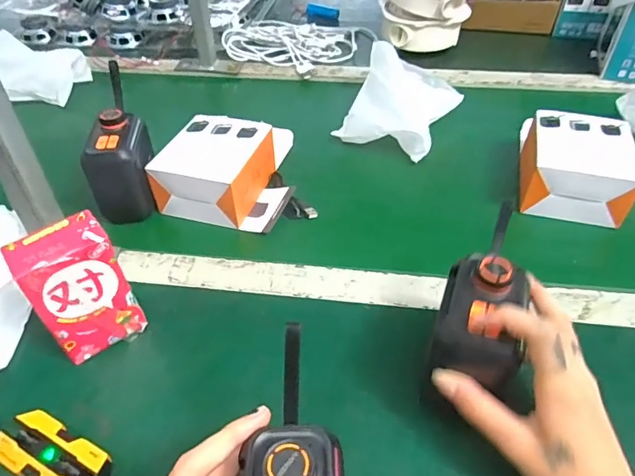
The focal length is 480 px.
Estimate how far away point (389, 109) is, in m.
0.593
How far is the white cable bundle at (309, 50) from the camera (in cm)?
82.6
